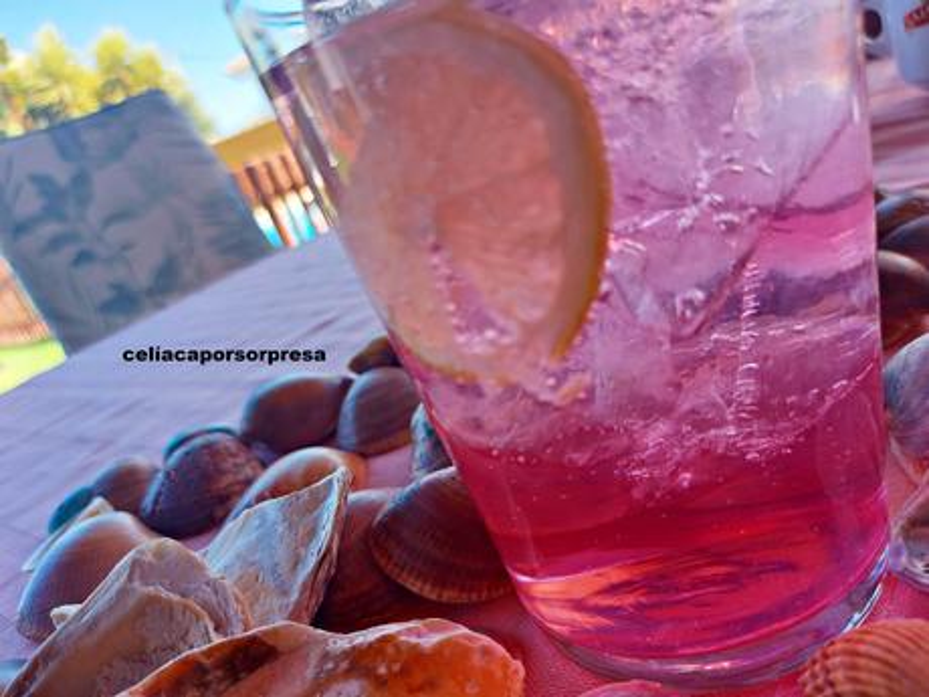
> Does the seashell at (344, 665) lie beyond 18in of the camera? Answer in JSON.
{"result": false}
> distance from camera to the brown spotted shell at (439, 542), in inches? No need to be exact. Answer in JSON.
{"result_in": 9}
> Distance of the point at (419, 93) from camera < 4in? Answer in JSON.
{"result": false}
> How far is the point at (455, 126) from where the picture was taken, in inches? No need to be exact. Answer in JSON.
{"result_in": 7}
